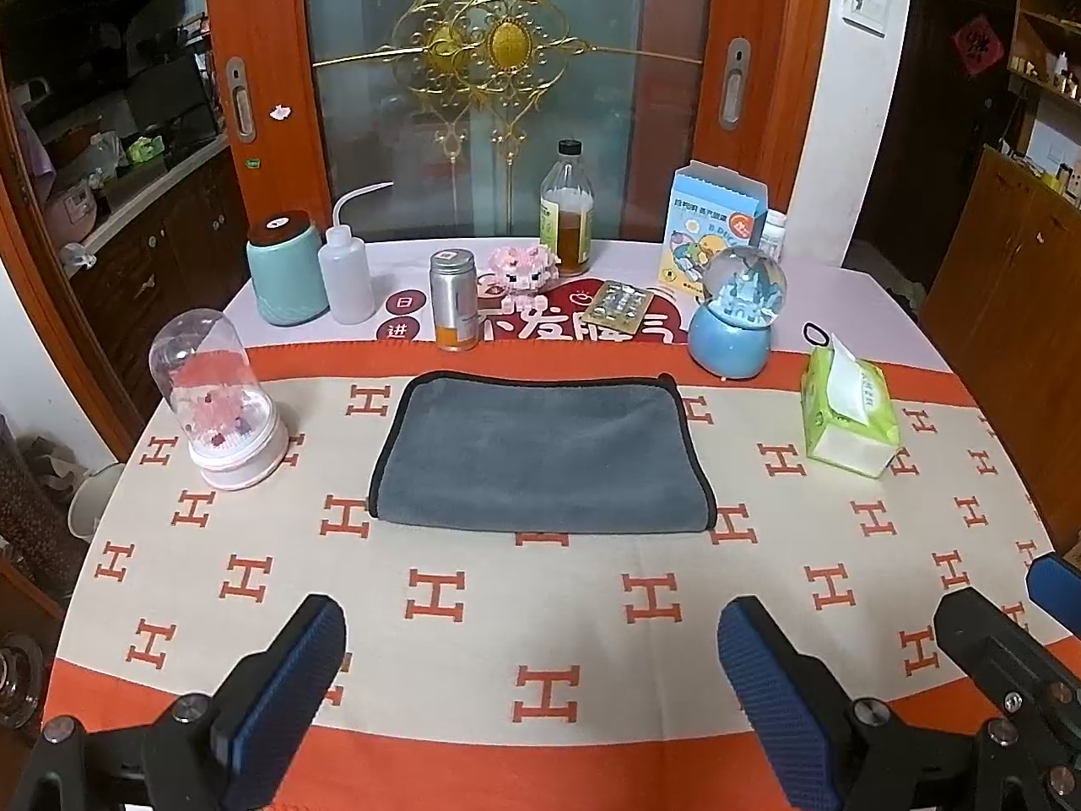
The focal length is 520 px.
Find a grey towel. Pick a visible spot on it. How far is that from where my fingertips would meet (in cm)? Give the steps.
Where the fingertips would meet: at (524, 598), depth ~ 13.1 cm
Grey towel: at (543, 457), depth ~ 48.3 cm
Forward = object depth - fingertip depth = 48.3 - 13.1 = 35.2 cm
Right of the fingertips ~ 1.6 cm
Down from the fingertips ~ -3.9 cm
Total distance = sqrt(forward**2 + right**2 + down**2) = sqrt(35.2**2 + 1.6**2 + (-3.9)**2) = 35.5 cm
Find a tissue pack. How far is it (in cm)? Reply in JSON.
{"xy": [846, 419], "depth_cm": 45.8}
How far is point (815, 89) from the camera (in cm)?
57.2
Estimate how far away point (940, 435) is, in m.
0.531
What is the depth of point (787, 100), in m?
0.598
